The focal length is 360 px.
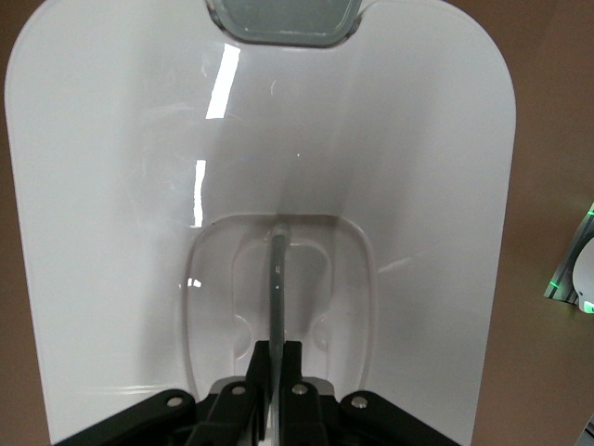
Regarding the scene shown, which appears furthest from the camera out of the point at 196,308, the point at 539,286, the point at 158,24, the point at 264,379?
the point at 539,286

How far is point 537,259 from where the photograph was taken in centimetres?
49.2

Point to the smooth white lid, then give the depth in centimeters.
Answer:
[121, 186], 18.0 centimeters

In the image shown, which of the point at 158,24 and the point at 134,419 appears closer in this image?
the point at 134,419

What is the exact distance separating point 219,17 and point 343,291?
15.3 cm

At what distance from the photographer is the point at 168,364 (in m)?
0.20

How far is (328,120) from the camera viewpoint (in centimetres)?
18.3

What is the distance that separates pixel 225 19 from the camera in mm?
166

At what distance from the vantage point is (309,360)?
20.3 cm

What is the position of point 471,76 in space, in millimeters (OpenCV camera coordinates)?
(88, -77, 183)

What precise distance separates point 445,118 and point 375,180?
0.160ft

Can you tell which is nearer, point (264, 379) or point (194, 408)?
point (194, 408)

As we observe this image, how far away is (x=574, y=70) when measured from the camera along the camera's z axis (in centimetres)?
38.0

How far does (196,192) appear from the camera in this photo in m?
0.18

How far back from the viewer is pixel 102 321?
18.7 centimetres

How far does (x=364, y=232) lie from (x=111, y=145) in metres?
0.14

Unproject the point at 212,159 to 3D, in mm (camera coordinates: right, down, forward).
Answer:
(-44, -34, 182)

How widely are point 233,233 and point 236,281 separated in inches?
1.00
